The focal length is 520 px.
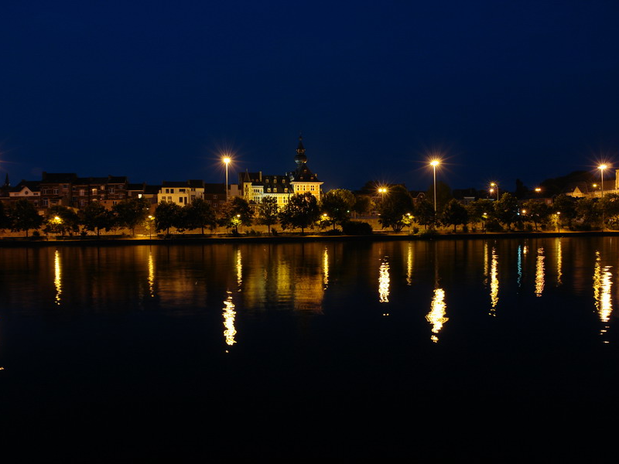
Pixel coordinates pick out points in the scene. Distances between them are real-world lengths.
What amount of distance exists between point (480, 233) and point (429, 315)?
64191mm

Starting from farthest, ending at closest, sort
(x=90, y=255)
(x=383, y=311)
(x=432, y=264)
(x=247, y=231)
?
(x=247, y=231) → (x=90, y=255) → (x=432, y=264) → (x=383, y=311)

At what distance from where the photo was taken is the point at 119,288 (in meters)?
23.3

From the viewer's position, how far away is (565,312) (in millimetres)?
16900

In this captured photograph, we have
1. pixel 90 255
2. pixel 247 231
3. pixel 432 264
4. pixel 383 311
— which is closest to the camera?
pixel 383 311

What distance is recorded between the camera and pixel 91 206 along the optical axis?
73.3 metres

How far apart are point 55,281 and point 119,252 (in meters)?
22.3

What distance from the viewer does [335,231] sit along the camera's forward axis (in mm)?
75637

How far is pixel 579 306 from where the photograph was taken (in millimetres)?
17794

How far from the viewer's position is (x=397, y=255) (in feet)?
137

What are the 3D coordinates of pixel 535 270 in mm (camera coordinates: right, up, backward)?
(12820, -2169, -29367)

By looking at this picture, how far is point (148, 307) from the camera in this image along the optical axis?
59.9 ft

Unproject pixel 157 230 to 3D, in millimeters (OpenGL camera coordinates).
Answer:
(-21718, 277, -73872)

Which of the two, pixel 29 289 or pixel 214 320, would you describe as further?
pixel 29 289

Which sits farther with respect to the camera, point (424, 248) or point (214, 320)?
point (424, 248)

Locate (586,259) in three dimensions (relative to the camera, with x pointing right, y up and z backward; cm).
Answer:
(1934, -191, -3615)

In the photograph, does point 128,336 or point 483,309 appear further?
point 483,309

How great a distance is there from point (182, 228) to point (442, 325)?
61.8 meters

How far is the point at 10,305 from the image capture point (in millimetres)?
18858

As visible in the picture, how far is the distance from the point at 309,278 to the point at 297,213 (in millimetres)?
51480

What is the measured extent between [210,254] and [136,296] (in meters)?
23.1

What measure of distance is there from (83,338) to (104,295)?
310 inches

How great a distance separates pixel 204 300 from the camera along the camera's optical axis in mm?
19566
